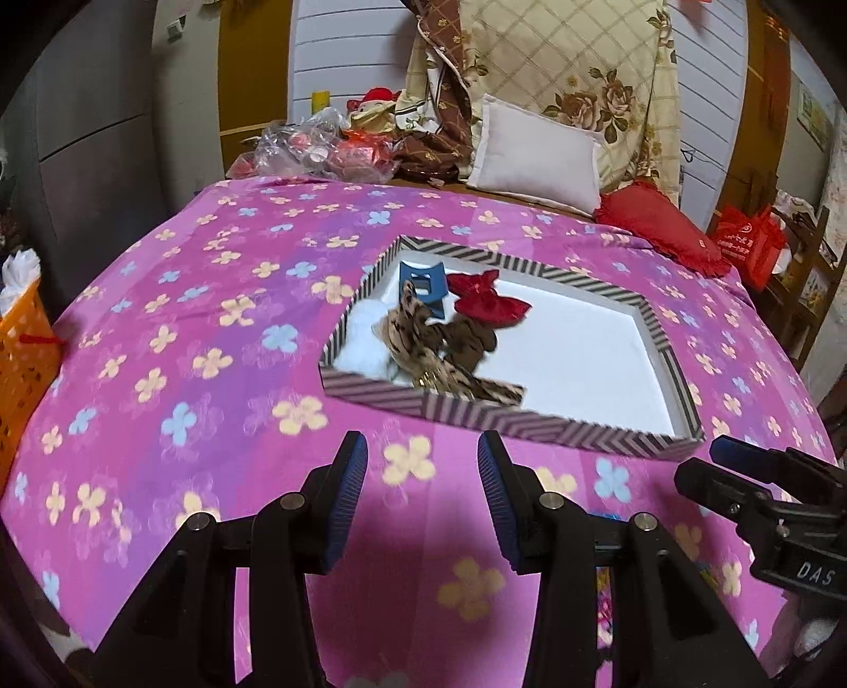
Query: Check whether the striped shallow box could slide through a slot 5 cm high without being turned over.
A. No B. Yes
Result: B
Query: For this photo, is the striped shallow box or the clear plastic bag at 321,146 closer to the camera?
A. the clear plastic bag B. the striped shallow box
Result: B
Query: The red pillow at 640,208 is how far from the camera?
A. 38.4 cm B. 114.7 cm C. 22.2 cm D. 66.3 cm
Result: D
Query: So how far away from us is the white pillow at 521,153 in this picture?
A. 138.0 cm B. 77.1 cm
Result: B
